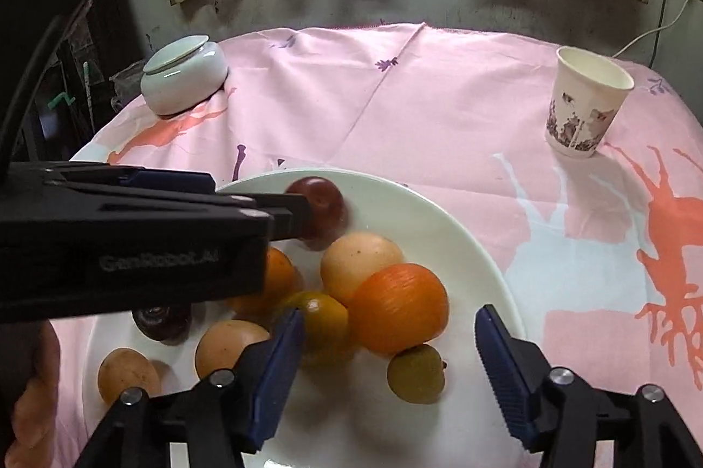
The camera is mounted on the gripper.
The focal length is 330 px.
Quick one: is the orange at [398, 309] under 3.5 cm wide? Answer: no
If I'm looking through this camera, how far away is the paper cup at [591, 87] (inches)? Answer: Depth: 8.1 in.
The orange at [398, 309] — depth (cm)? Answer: The orange at [398, 309] sits about 13.2 cm away.
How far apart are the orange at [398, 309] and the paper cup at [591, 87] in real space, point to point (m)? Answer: My estimate is 0.218 m.
